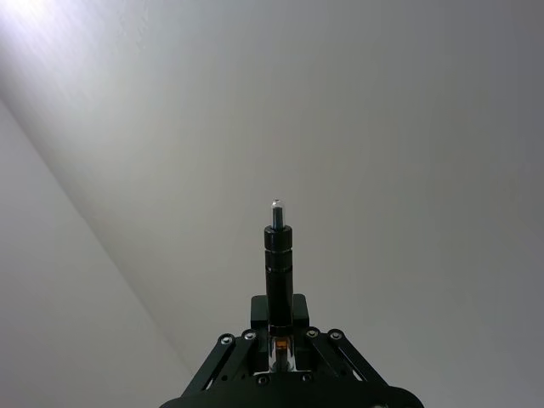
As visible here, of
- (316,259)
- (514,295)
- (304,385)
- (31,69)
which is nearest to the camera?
(304,385)

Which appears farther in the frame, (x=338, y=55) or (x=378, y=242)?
(x=378, y=242)

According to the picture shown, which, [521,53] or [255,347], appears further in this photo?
[521,53]

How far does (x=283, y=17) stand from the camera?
276 millimetres

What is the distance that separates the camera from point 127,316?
83.0 centimetres

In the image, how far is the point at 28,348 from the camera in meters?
0.697

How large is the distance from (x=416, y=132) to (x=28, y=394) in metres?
0.856

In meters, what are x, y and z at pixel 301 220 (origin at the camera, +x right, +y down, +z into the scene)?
(0.035, 0.018, 0.369)

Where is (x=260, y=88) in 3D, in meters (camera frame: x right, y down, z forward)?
(-0.009, -0.112, 0.324)

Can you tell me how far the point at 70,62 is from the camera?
1.777 feet

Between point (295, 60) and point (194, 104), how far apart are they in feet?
0.510

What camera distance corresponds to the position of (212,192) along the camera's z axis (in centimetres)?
45.1

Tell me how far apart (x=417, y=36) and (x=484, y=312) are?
22.6 centimetres

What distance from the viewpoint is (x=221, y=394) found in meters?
0.102

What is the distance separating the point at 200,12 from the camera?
0.329 metres

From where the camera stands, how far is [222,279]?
53.9 centimetres

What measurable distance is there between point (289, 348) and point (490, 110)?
0.638ft

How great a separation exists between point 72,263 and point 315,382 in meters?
0.853

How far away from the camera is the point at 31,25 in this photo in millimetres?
572

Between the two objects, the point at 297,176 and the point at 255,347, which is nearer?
the point at 255,347

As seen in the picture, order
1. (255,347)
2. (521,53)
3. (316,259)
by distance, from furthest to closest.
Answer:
1. (316,259)
2. (521,53)
3. (255,347)

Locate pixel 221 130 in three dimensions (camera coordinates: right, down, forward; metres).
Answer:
(-0.056, -0.085, 0.386)

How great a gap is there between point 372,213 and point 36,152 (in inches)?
35.75
